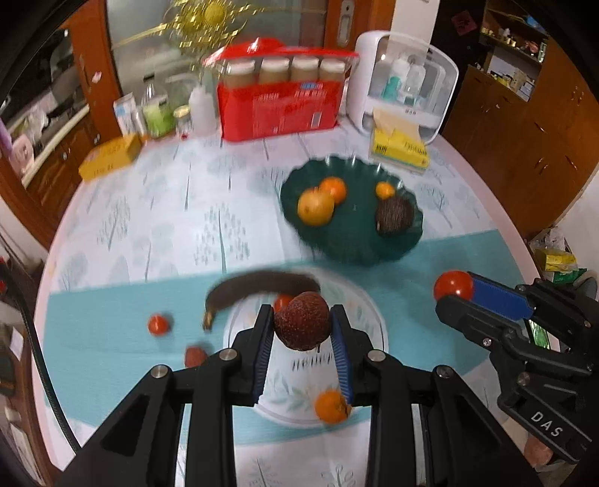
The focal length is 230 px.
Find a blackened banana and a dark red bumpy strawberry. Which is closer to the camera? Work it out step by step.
Blackened banana: pixel (258, 286), depth ≈ 26.9 cm
Dark red bumpy strawberry: pixel (302, 321), depth ≈ 10.6 cm
Comparison: 10.6 < 26.9
Closer to the camera: dark red bumpy strawberry
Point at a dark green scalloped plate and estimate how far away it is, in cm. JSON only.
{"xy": [352, 247], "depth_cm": 32.8}
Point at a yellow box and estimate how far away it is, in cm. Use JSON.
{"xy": [111, 157], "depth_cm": 39.6}
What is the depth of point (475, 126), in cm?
134.0
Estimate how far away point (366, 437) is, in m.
0.199
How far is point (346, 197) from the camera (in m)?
0.384
